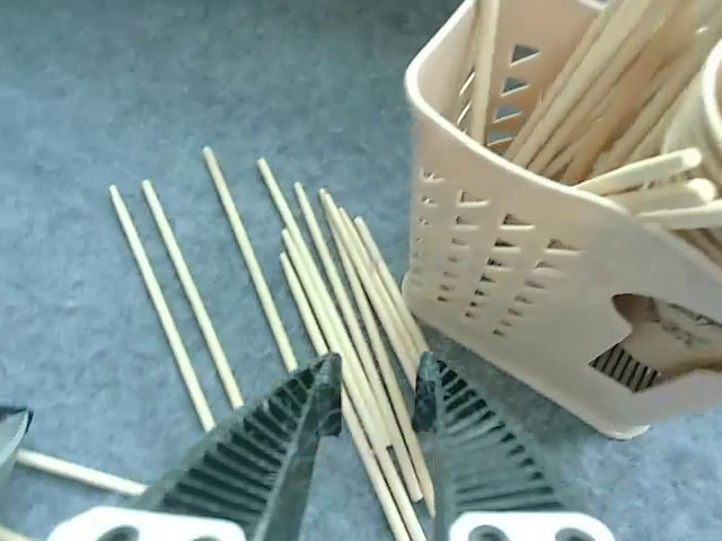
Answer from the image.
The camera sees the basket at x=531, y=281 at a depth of 185 mm.
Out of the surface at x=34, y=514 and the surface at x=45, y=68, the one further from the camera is the surface at x=45, y=68.
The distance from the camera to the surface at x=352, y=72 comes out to 370 mm.
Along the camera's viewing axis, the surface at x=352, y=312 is 282 mm out.
